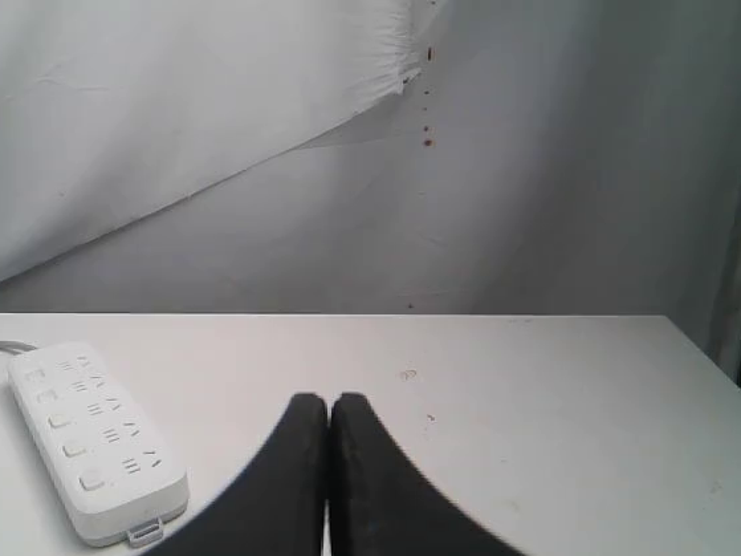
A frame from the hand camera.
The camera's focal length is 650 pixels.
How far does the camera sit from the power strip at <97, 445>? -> roughly 452mm
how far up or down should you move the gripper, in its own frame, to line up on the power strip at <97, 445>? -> down 183mm
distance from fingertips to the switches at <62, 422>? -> roughly 411mm
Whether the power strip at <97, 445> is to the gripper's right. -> nope
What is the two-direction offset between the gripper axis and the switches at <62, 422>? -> left 186mm, then down 183mm
